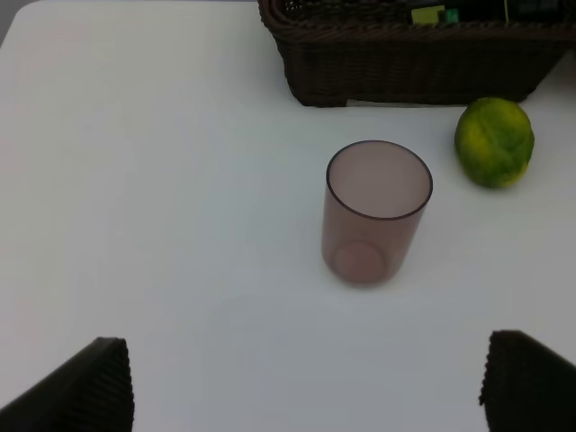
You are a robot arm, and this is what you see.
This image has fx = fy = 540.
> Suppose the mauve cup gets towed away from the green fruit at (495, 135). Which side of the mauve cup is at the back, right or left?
Right.
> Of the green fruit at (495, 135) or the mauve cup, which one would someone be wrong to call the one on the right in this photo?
The mauve cup.
